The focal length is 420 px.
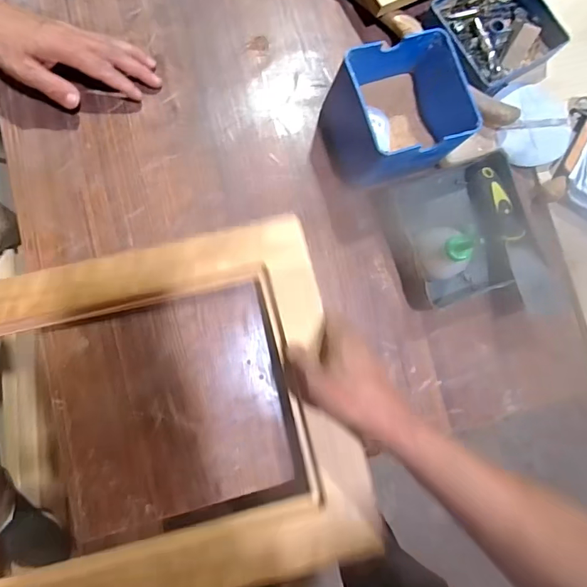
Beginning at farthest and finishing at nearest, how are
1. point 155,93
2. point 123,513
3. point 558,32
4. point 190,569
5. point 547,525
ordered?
point 558,32, point 155,93, point 123,513, point 190,569, point 547,525

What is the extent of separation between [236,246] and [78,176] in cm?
21.1

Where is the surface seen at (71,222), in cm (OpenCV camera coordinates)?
(-26.4, -8.4, 47.3)

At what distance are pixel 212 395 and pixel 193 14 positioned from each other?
477mm

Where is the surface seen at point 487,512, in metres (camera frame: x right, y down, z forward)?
(0.139, 0.160, 0.329)

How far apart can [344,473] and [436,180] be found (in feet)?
1.229

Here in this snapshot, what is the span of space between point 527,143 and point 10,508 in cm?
112.8

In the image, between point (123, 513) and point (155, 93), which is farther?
point (155, 93)

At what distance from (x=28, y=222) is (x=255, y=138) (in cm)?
28.8

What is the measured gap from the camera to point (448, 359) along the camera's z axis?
1.807 feet

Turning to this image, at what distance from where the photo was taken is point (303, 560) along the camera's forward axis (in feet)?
1.349

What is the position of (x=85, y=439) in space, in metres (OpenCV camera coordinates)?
(-0.231, 0.160, 0.450)

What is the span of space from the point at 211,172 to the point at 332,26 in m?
0.259

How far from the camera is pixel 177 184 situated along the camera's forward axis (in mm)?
499

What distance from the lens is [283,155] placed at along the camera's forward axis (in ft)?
1.729

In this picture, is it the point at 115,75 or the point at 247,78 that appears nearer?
the point at 115,75

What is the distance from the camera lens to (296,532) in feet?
1.376

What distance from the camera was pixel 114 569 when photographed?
0.408m

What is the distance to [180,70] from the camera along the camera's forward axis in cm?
51.1

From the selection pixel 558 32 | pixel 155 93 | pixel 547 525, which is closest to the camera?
pixel 547 525

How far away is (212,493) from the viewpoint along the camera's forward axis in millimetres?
472

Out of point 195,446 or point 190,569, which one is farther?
point 195,446

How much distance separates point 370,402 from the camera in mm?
374
